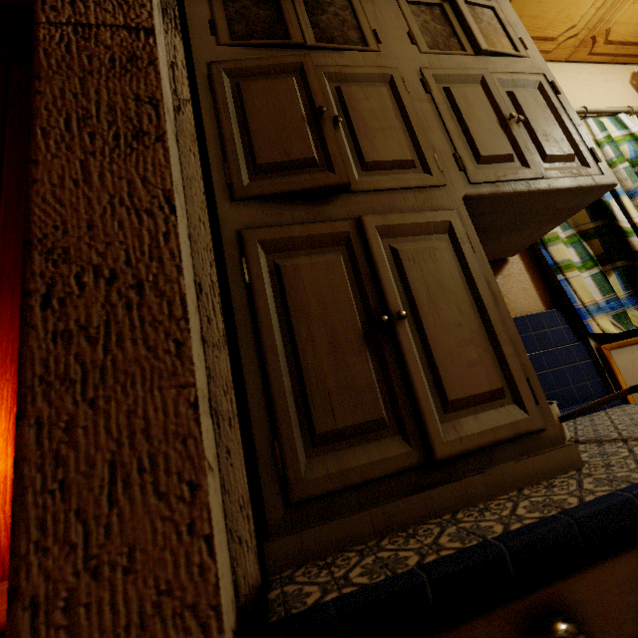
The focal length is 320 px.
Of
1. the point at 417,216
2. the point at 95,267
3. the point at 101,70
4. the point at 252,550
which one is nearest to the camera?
the point at 95,267

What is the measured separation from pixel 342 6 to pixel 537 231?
3.64ft

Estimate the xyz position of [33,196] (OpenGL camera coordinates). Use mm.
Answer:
(-462, 197, -516)

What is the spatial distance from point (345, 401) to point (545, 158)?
1057 millimetres

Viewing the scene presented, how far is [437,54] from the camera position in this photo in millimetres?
1121

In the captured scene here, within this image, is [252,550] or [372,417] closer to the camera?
[252,550]

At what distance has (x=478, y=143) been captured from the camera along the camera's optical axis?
3.25 ft

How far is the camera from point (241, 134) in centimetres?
86

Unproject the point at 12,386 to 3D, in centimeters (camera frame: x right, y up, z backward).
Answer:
(-97, -21, -101)

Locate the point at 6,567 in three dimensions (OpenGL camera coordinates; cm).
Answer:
(-85, -68, -87)

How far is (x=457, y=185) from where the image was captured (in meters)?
0.93

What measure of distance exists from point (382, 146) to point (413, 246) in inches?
13.2

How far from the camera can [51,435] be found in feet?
1.36

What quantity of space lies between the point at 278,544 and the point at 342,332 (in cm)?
41

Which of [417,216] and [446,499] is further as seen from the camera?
[417,216]

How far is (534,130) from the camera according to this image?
1.08 meters

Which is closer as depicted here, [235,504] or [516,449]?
[235,504]

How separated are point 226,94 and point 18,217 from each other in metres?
0.95

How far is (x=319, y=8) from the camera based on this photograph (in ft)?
3.60

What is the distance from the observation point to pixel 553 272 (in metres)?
1.50

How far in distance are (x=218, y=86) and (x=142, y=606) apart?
1.11m

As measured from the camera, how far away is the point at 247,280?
72cm

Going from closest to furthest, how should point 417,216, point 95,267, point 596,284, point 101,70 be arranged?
point 95,267 < point 101,70 < point 417,216 < point 596,284
